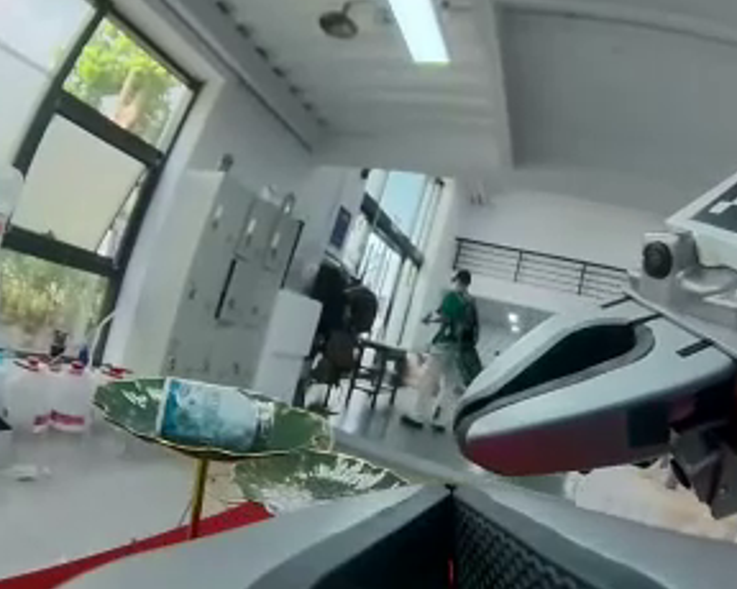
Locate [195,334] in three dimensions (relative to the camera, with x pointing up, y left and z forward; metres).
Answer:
(-0.260, 1.150, 2.557)

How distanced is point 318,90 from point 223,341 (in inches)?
85.75

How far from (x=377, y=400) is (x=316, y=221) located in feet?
7.190

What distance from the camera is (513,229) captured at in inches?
164.13

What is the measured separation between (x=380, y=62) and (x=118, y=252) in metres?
2.304

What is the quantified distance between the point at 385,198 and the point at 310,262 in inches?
44.79

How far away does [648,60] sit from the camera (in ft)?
5.257

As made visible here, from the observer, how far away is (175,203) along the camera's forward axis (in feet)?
8.598

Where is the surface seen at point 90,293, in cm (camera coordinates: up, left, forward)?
(0.5, 199.7, 260.0)

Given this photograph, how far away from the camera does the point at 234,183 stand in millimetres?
2597

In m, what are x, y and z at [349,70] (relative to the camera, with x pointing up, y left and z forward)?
(1.698, 0.196, 2.747)

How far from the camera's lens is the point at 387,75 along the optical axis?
2.663 metres

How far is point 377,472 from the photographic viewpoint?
48.2 centimetres

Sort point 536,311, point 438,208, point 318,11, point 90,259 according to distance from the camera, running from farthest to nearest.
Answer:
point 438,208
point 536,311
point 90,259
point 318,11

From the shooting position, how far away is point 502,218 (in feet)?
13.914

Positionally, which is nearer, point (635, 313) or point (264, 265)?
point (635, 313)

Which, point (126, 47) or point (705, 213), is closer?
point (705, 213)

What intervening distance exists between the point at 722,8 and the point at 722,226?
219.0 cm

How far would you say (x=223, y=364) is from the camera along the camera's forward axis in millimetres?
2815

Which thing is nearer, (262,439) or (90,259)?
(262,439)

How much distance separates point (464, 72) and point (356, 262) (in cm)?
254.4

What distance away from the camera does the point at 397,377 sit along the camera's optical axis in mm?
4492

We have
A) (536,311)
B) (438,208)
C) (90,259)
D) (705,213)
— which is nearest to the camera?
(705,213)
